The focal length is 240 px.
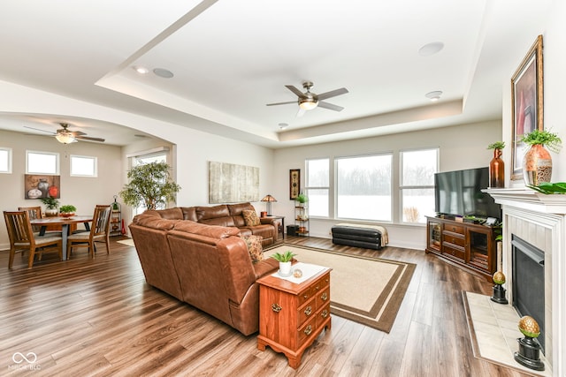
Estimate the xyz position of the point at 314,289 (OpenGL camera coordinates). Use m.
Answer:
(0.27, -0.86, -2.04)

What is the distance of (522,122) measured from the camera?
2.37 m

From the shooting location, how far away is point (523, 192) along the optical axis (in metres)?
1.83

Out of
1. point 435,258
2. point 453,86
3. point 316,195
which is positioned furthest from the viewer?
point 316,195

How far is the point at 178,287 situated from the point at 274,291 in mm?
1439

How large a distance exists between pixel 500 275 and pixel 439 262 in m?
1.65

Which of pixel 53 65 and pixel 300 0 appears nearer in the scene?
pixel 300 0

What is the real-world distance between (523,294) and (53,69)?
571cm

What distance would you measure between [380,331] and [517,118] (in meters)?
2.61

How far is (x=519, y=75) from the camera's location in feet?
8.07

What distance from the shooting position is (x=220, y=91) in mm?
3912

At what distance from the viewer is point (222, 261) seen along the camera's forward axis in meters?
2.02

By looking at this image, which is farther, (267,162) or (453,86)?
(267,162)

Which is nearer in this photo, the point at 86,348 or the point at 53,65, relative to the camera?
the point at 86,348

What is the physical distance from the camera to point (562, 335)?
152cm

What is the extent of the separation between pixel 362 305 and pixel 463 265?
2.43 meters

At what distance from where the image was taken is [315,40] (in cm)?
259

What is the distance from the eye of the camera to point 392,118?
196 inches

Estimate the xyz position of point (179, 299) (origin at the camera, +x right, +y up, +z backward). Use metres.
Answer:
(-1.21, -1.31, -2.80)

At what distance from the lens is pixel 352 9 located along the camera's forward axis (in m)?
2.13

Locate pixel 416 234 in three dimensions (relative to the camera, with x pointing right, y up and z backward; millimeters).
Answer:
(3050, -1054, -5469)

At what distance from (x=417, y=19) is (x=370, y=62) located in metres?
0.79

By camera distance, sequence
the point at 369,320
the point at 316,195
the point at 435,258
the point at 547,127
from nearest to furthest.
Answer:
the point at 547,127
the point at 369,320
the point at 435,258
the point at 316,195
